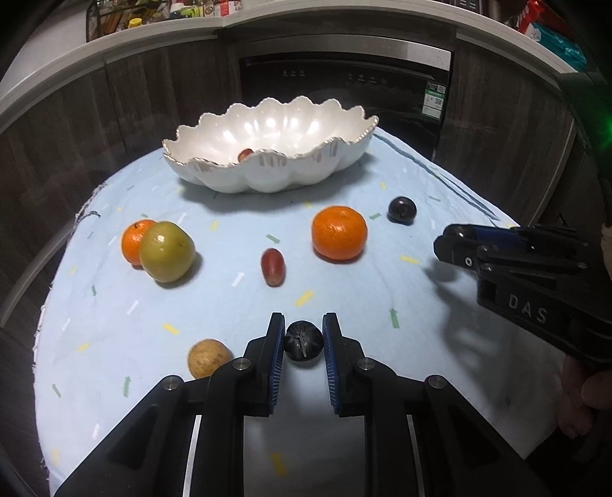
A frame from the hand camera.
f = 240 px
farther of the spot at pixel [255, 309] and the spot at pixel [366, 348]	The spot at pixel [255, 309].
the spot at pixel [313, 181] depth estimate	23.3 cm.
the spot at pixel [264, 431] compared to the spot at pixel [285, 111], nearer	The spot at pixel [264, 431].
